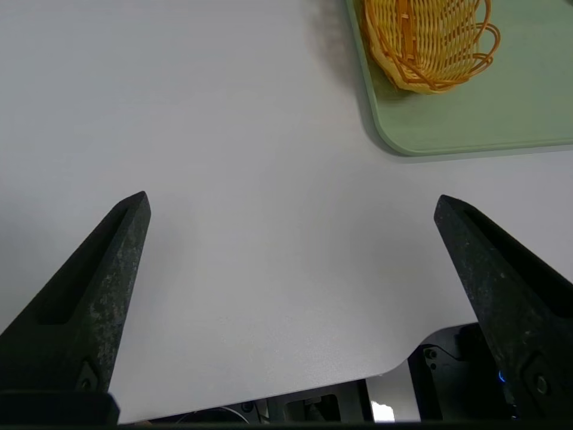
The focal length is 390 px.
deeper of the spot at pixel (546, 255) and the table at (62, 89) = spot at pixel (546, 255)
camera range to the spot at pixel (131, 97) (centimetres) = 30.3
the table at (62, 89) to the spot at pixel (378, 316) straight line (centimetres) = 30.4
